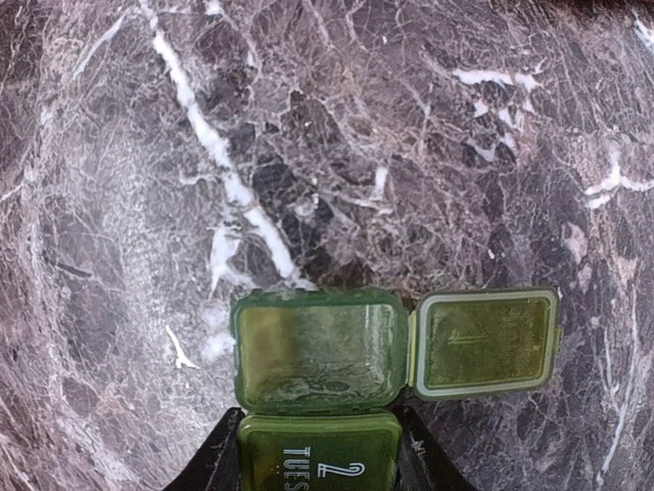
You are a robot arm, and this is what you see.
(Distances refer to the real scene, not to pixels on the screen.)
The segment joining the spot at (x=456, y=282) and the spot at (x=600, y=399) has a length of 96 millimeters.
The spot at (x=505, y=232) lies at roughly 110 millimeters from the camera.
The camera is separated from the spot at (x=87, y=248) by 107 millimeters.
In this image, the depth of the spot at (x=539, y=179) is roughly 111 millimeters.
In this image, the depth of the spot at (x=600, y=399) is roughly 109 millimeters.
